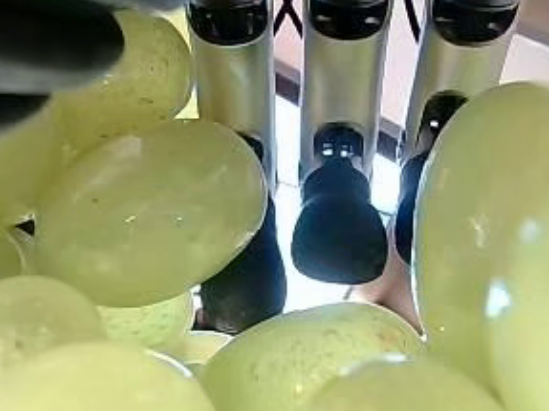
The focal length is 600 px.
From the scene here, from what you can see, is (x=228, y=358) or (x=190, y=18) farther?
(x=190, y=18)

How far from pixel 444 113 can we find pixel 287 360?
71mm

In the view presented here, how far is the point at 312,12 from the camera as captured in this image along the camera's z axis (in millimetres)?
121

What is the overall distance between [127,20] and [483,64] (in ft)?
0.218

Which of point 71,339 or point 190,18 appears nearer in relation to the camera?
point 71,339

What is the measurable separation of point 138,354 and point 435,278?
0.143ft

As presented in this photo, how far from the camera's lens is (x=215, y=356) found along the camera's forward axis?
0.292ft

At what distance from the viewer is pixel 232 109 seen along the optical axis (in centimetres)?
12.9

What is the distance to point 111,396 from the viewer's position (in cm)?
7.0

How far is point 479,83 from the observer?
0.127 metres

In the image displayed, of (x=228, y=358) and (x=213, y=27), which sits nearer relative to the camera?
(x=228, y=358)

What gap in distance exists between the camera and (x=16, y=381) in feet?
0.238

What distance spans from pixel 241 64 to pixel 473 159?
52 mm

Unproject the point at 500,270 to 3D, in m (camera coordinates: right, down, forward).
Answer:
(0.029, 0.008, 0.077)

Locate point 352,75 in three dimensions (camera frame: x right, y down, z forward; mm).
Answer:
(16, -25, 127)

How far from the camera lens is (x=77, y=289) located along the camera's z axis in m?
0.090

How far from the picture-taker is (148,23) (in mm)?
109

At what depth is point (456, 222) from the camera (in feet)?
0.287

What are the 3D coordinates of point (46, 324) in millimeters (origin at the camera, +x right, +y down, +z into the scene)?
(-31, 16, 82)

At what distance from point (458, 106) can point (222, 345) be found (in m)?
0.071

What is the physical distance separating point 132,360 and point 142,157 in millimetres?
35
